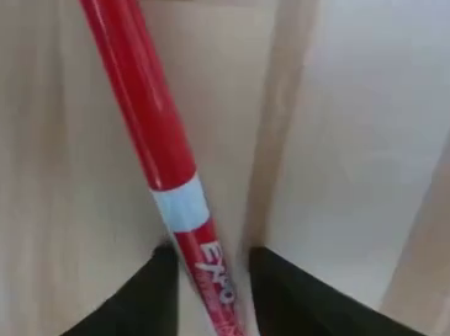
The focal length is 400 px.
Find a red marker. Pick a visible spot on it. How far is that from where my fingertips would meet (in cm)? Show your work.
Where the fingertips would meet: pixel (215, 258), depth ≈ 10.9 cm
Red marker: pixel (151, 127), depth ≈ 7.8 cm
Ahead = object depth − fingertip depth = 7.8 − 10.9 = -3.1 cm
Right of the fingertips ≈ -1.6 cm
Down from the fingertips ≈ -3.1 cm
Distance = √(ahead² + right² + down²) = √((-3.1)² + (-1.6)² + (-3.1)²) = 4.7 cm
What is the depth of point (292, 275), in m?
0.085
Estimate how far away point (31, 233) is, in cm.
10.2
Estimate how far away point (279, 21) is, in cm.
7.3
